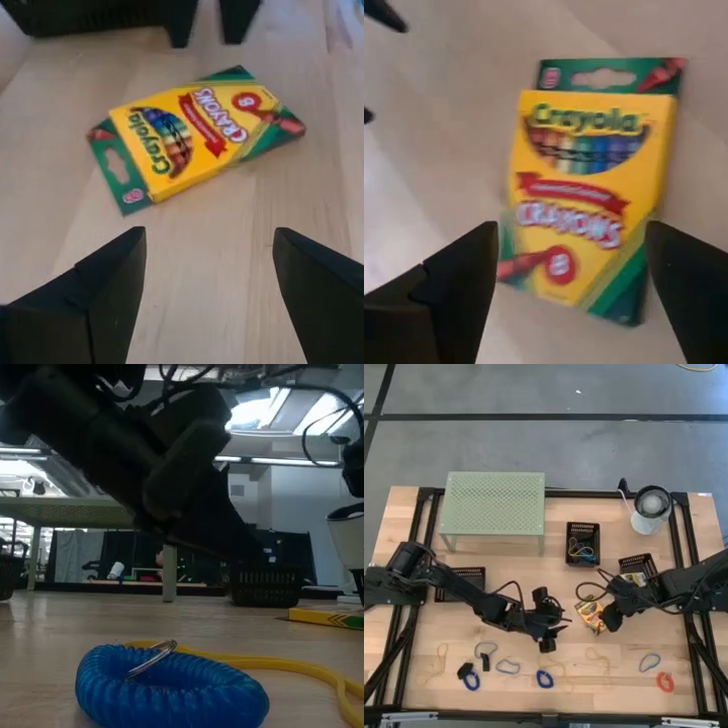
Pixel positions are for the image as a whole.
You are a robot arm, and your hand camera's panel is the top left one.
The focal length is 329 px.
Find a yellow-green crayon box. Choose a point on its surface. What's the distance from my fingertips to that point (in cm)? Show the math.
Where the fingertips would meet: pixel (209, 242), depth ≈ 11.0 cm
Yellow-green crayon box: pixel (191, 127), depth ≈ 19.3 cm
Ahead = object depth - fingertip depth = 19.3 - 11.0 = 8.3 cm
Right of the fingertips ≈ -0.3 cm
Down from the fingertips ≈ -5.3 cm
Straight-line distance = sqrt(ahead^2 + right^2 + down^2) = sqrt(8.3^2 + (-0.3)^2 + (-5.3)^2) = 9.9 cm
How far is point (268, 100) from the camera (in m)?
0.202
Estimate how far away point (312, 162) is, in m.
0.187
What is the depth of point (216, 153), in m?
0.181
